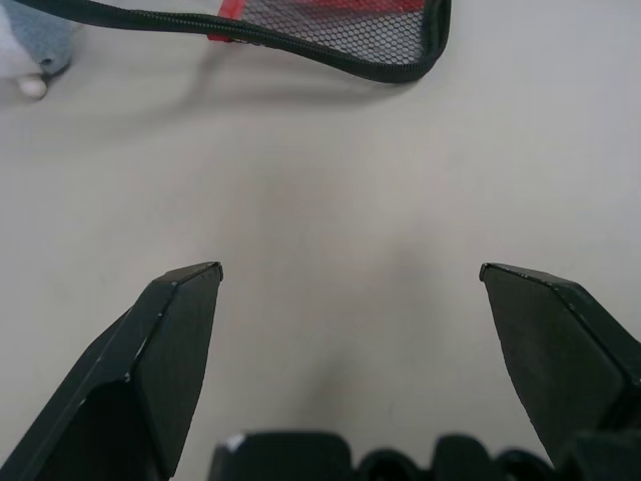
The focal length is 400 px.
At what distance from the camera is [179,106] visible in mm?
217

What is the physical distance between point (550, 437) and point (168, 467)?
70 millimetres

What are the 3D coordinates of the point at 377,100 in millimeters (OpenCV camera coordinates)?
(29, -73, 202)

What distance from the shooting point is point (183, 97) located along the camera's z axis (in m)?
0.219

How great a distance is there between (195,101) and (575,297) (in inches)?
8.05

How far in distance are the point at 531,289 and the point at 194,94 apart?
0.656ft

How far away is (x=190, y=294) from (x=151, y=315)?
0.044 ft

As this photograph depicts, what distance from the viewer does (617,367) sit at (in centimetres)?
6.0

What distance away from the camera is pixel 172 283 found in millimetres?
77

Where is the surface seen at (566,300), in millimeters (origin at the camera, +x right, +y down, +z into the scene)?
(45, 11, 72)

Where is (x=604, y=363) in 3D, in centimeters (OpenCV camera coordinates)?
(4.5, 1.9, 6.2)

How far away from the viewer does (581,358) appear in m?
0.067

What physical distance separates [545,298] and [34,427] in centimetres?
8.8

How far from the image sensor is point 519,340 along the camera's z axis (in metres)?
0.086

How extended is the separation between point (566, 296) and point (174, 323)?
7.2cm

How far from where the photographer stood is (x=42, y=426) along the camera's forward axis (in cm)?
5.4

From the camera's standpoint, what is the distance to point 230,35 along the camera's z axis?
0.172 metres

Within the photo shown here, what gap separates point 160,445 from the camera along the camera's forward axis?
0.211 ft
